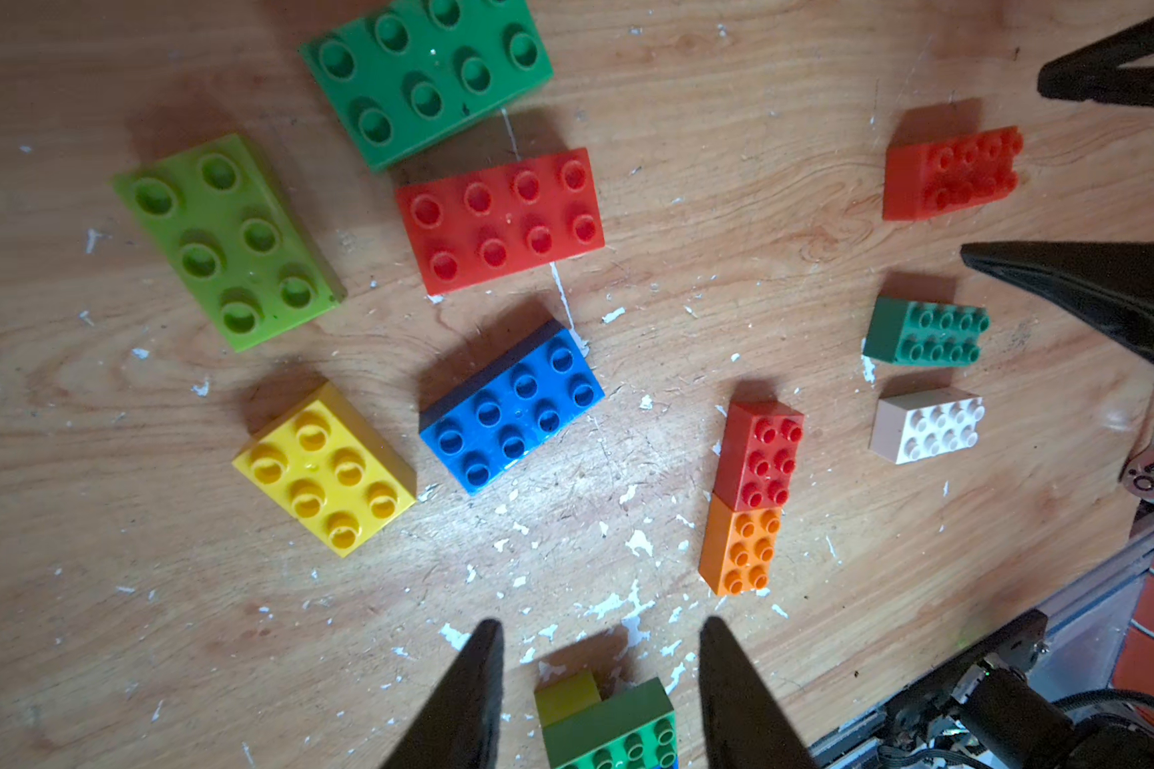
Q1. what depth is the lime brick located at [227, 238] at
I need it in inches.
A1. 4.9

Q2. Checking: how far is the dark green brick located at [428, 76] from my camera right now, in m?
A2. 0.129

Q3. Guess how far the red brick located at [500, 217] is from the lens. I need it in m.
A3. 0.147

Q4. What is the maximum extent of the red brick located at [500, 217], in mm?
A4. 63

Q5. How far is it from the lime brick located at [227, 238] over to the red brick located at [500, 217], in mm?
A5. 76

